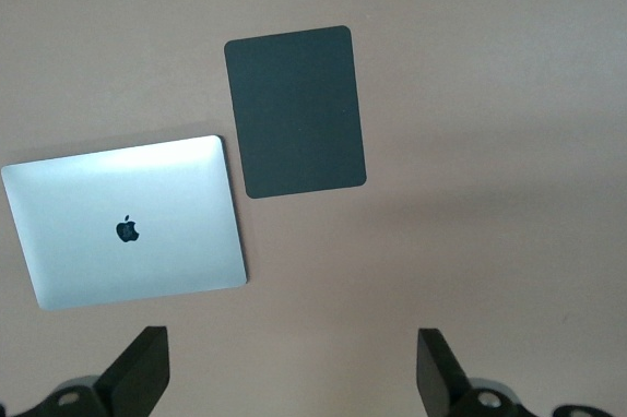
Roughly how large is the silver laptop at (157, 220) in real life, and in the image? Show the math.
Real size ≈ 30.4 cm
Opposite edges: (20, 240), (233, 209)
Size in the image = sqrt((233 - 20)^2 + (240 - 209)^2) = 215 px
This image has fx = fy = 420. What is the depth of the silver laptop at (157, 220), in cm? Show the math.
Depth = focal length * real size / size in the image = 420 * 30.4 / 215 = 59.4 cm
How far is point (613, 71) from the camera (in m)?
0.547
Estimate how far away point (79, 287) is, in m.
0.598
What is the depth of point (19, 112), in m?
0.559
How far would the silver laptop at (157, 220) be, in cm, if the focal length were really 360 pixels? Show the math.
Depth = focal length * real size / size in the image = 360 * 30.4 / 215 = 50.9 cm
